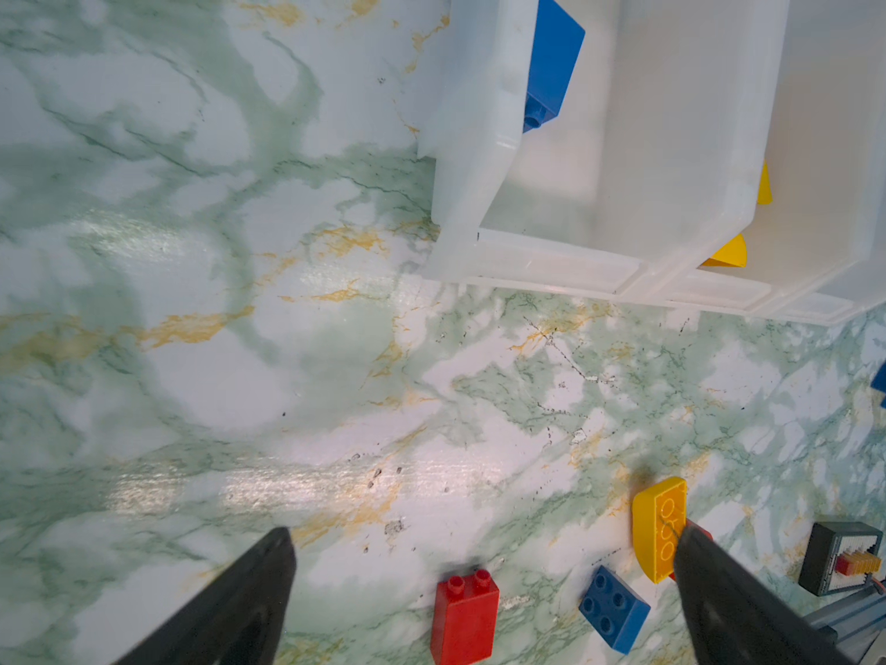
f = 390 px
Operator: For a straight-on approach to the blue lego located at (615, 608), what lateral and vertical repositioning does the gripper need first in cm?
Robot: 8.7 cm to the right, 17.8 cm down
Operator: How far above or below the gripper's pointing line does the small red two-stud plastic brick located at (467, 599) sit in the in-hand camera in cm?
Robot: 13.1 cm down
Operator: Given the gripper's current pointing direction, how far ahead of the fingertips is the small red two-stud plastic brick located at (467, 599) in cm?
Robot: 6.4 cm
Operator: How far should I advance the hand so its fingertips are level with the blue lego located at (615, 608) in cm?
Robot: 8.5 cm
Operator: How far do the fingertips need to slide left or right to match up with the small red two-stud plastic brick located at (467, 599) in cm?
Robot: 0.7 cm to the left
